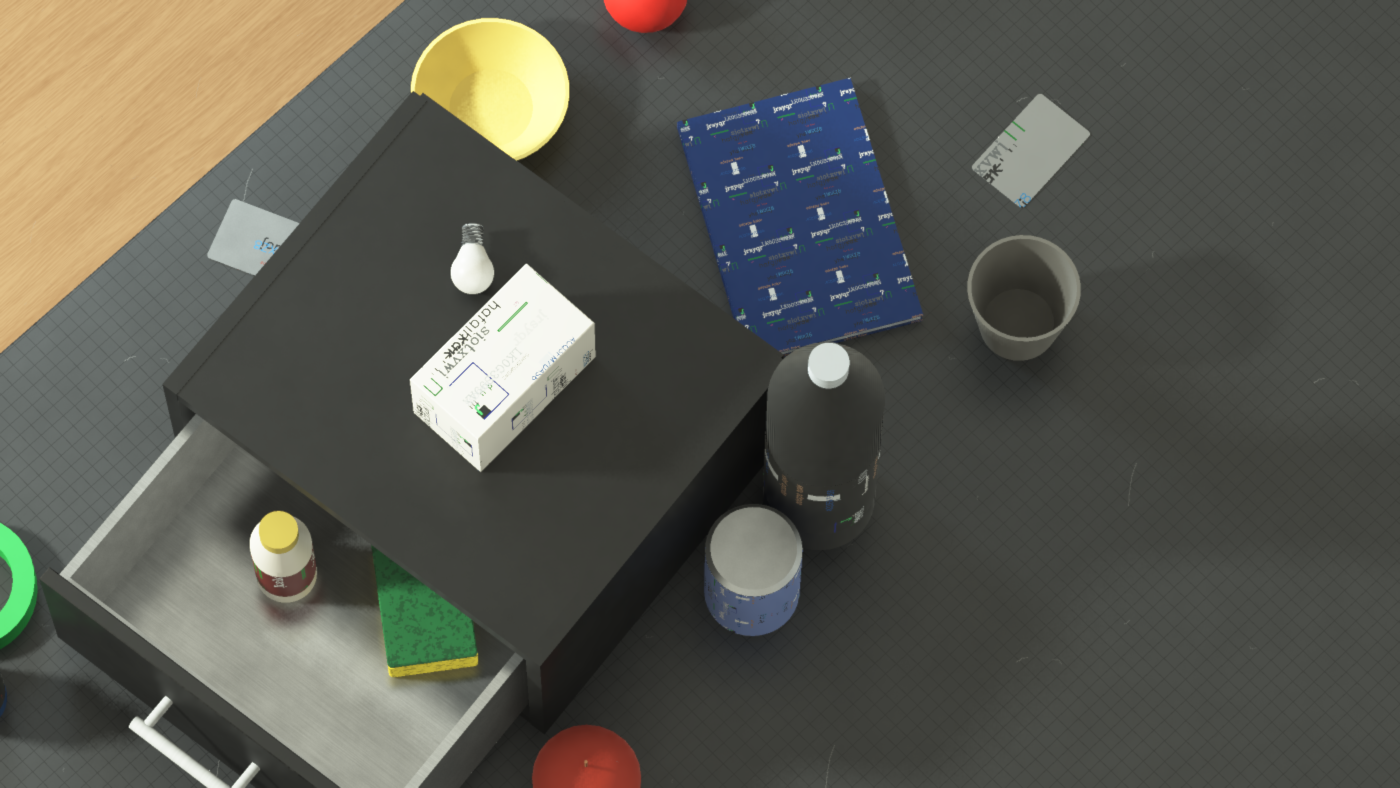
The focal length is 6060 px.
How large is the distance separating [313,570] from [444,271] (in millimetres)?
258

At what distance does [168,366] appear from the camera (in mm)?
4767

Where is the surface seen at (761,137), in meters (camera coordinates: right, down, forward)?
(0.049, -0.204, 4.820)

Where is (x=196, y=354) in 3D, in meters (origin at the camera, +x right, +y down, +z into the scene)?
(-0.381, -0.030, 4.578)

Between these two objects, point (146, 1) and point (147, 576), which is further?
point (146, 1)

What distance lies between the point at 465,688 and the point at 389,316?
11.80 inches

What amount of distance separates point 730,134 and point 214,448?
49.1cm

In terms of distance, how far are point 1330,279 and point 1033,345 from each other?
0.260 m

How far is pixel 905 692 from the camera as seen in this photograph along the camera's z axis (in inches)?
184.29

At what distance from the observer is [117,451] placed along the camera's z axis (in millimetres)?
4743

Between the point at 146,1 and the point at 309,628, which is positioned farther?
the point at 146,1

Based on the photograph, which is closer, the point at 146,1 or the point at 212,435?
the point at 212,435

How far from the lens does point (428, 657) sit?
4.638 m

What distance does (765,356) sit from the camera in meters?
4.581

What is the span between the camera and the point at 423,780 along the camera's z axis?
4514 mm

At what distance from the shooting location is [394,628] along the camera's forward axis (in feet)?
15.241

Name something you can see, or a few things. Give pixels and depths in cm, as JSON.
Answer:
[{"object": "book", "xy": [800, 218], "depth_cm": 479.7}, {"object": "bowl", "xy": [497, 82], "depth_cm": 484.5}]

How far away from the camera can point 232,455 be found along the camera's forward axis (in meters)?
4.725
